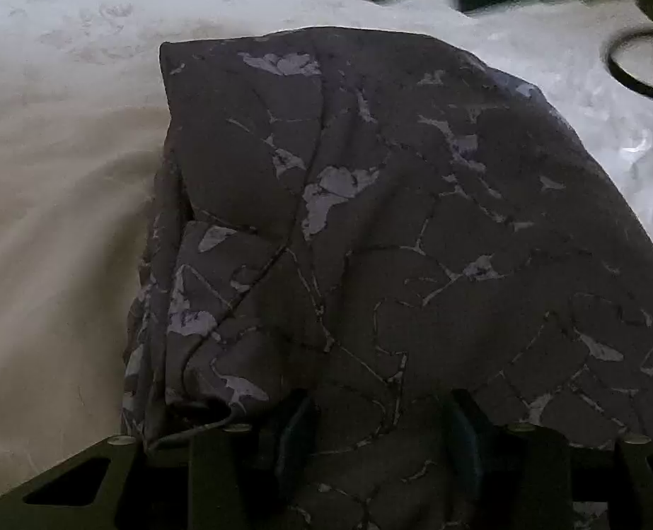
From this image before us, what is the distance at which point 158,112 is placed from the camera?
13.85 inches

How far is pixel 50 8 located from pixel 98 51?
0.224 meters

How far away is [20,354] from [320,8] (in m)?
0.623

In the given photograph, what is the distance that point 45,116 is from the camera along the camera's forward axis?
1.088ft

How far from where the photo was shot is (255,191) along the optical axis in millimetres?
174

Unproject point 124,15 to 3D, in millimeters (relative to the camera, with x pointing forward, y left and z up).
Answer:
(557, 248, 300)

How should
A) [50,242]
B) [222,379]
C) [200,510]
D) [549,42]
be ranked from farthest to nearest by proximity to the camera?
[549,42]
[50,242]
[222,379]
[200,510]

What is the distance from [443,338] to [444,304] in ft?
0.036

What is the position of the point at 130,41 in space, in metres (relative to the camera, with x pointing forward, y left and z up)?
(0.482, 0.204, 0.228)

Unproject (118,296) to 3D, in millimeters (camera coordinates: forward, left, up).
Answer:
(208, 87, -12)

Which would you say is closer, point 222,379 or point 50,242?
point 222,379

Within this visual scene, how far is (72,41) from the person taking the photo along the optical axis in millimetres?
473

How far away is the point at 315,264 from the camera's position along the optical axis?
160 millimetres

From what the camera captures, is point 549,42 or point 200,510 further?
point 549,42

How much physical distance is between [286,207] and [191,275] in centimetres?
3.7

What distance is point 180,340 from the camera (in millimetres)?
145

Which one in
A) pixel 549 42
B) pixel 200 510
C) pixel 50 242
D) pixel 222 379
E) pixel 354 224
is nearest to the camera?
pixel 200 510

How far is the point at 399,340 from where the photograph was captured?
0.147m

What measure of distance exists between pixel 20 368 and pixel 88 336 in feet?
0.100

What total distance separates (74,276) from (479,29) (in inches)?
27.02

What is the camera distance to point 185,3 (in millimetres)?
622

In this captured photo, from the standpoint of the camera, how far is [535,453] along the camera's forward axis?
8.3 cm

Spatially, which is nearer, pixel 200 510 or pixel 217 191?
pixel 200 510
